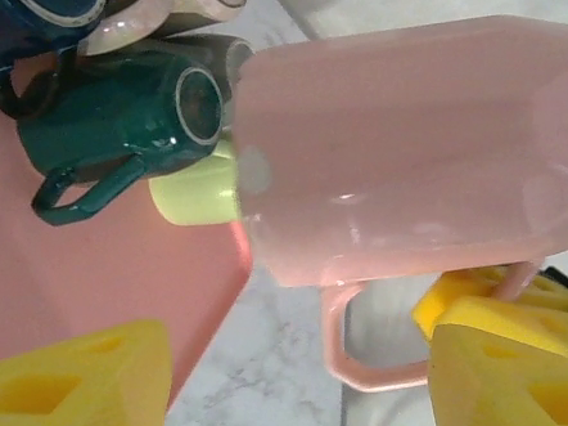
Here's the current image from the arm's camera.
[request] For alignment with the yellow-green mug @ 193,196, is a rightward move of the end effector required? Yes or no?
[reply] no
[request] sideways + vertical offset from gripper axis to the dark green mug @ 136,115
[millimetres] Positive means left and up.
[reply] 94, -30
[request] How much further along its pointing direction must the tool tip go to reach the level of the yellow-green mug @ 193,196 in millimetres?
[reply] 282
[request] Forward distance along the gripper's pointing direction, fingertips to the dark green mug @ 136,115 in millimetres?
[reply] 197
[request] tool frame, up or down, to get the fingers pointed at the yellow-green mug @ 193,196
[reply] down
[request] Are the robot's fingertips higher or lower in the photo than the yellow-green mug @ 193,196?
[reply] lower
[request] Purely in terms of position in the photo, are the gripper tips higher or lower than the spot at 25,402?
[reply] higher
